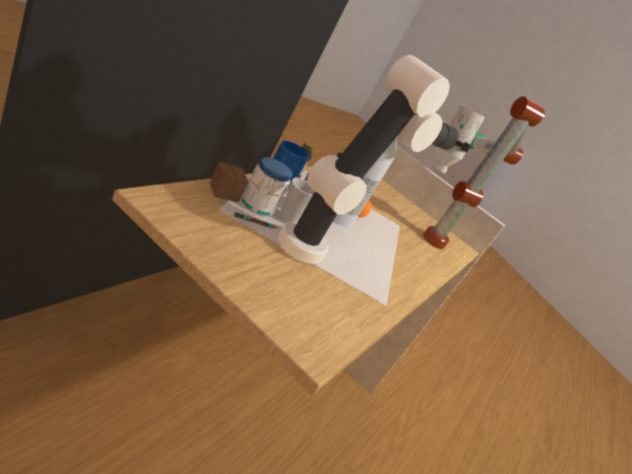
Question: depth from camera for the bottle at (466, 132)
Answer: 125cm

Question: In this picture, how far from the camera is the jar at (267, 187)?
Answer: 117cm

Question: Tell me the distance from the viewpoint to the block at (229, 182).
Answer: 117cm

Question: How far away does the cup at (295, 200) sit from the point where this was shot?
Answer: 120cm

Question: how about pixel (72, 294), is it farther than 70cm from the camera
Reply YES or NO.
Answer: YES

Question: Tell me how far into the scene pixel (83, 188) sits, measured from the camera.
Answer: 146cm

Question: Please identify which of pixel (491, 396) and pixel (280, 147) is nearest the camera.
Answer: pixel (280, 147)

